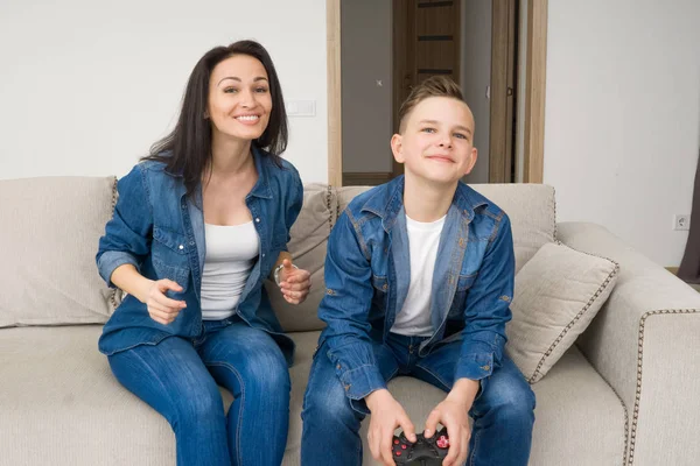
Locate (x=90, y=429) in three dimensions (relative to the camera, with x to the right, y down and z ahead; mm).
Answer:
(-518, 392, 1584)

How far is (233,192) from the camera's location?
1817mm

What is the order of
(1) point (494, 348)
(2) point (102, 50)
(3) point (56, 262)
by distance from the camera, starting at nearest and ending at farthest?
(1) point (494, 348) < (3) point (56, 262) < (2) point (102, 50)

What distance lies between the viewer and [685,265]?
13.5 feet

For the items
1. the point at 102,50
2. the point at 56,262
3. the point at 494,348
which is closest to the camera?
the point at 494,348

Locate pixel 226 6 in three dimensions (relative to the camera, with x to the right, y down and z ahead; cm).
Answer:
(-60, -110, 386)

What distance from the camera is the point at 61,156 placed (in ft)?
12.9

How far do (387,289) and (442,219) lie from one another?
192 mm

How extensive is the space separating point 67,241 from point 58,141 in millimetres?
2066

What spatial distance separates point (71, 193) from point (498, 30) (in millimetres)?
3236

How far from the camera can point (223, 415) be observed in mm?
1550

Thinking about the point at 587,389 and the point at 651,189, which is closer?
the point at 587,389

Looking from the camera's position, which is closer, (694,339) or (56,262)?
(694,339)

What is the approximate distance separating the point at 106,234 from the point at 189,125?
31cm

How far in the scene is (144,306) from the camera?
174cm

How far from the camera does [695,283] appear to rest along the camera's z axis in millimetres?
4102

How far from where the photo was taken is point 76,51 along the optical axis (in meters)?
3.87

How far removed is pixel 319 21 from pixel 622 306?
2.59 metres

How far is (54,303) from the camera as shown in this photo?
2045 mm

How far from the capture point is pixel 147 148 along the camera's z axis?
157 inches

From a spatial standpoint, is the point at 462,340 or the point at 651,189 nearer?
the point at 462,340

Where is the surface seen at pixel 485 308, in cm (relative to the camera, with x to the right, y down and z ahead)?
(28, 16, 165)

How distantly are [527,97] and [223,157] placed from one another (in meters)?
2.70
